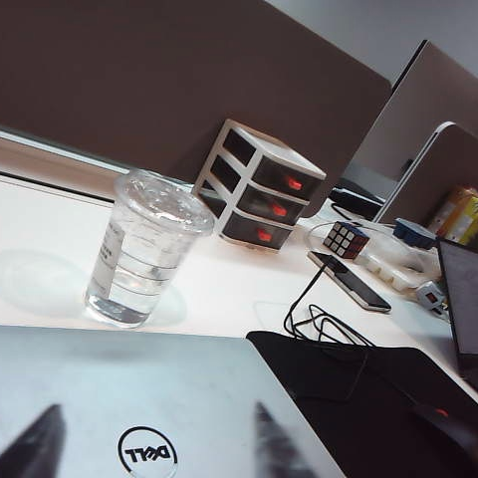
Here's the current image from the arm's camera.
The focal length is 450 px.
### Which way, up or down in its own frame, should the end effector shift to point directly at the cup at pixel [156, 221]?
It's down in the gripper's frame.

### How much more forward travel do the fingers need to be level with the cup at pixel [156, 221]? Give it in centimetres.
Something like 25.6 cm.

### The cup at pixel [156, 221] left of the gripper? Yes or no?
Yes

